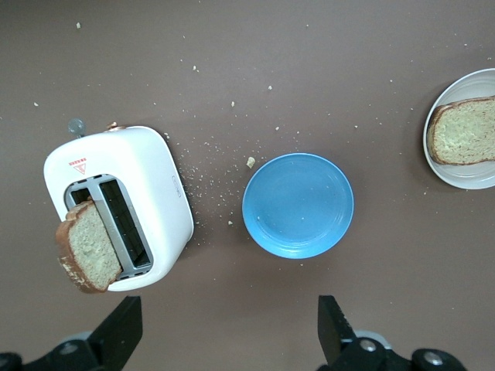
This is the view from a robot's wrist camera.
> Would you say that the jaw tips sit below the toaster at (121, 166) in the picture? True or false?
true
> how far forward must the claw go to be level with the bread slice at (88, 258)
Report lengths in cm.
19.3
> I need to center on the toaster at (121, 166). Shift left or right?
left
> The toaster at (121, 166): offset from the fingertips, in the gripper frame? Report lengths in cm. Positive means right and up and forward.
-15.5, 7.1, 22.4
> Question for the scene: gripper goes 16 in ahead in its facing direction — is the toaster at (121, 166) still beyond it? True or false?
false
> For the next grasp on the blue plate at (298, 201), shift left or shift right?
right
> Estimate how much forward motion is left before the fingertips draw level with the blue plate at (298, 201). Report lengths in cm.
38.6
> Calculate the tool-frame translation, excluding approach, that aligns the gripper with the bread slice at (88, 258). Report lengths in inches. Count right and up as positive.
-7.3, -1.6
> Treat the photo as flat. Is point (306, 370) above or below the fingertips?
below
